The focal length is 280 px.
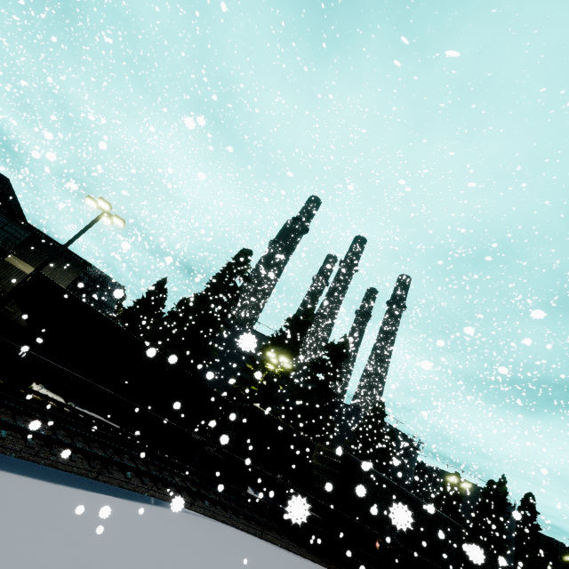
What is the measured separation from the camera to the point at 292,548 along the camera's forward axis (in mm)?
13500

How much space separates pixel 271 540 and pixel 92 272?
20731 mm

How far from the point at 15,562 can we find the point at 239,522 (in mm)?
10365

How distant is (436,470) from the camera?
1833 inches

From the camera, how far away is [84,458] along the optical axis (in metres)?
9.41

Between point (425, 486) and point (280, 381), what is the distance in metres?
34.7

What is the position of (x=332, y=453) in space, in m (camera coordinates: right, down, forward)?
(2.98, 10.41, 17.48)

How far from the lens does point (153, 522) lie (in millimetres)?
7574

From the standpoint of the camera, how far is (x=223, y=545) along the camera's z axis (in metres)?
8.77

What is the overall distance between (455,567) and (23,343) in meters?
27.3

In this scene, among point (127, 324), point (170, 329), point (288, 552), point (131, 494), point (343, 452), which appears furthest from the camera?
point (170, 329)

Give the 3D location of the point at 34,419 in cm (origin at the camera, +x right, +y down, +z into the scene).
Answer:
(-868, 467, 987)

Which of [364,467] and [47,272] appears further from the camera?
[47,272]

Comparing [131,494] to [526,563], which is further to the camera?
[526,563]

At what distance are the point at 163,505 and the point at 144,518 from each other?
3354 mm

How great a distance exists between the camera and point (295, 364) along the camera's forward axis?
33.3 meters

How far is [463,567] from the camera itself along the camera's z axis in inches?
788

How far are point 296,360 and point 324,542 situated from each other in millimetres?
19145

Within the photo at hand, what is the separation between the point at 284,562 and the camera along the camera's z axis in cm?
1057

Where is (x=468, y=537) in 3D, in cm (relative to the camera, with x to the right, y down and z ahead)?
(2351, 3223, 3625)

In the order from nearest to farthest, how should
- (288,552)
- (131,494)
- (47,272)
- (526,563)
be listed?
(131,494)
(288,552)
(47,272)
(526,563)

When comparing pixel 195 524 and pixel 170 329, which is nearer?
pixel 195 524

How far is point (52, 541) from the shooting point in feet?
15.5
